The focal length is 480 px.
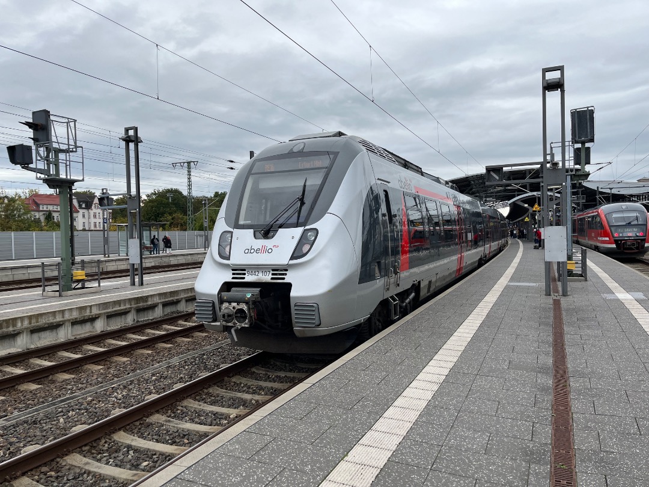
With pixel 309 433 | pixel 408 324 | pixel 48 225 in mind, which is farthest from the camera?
pixel 48 225

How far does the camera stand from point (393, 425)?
395 centimetres

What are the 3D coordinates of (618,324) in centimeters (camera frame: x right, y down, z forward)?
(472, 131, 766)

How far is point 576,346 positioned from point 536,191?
3641cm

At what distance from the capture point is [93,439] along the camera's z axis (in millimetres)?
4594

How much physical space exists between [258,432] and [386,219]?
4.28 meters

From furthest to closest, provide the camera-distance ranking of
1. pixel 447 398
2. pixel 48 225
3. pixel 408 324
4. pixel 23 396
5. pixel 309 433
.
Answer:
pixel 48 225
pixel 408 324
pixel 23 396
pixel 447 398
pixel 309 433

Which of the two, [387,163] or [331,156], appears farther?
[387,163]

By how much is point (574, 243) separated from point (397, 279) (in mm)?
40185

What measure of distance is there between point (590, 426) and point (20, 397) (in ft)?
21.1

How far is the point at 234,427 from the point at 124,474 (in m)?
1.01

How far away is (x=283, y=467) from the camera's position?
3.29 m

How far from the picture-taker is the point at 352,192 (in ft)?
21.1

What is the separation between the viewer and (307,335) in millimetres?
5805

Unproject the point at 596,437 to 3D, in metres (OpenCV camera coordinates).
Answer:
(2.10, 1.50, 3.69)

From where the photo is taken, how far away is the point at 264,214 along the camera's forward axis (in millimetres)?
6605

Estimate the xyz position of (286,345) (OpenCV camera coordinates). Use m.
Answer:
(-0.50, 1.35, 6.31)

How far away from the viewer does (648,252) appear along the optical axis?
1206 inches

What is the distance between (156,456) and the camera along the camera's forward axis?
4.37 metres

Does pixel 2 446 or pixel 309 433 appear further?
pixel 2 446

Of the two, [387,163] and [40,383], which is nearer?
[40,383]

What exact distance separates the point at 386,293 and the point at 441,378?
2.24 meters

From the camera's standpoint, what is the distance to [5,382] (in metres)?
6.32
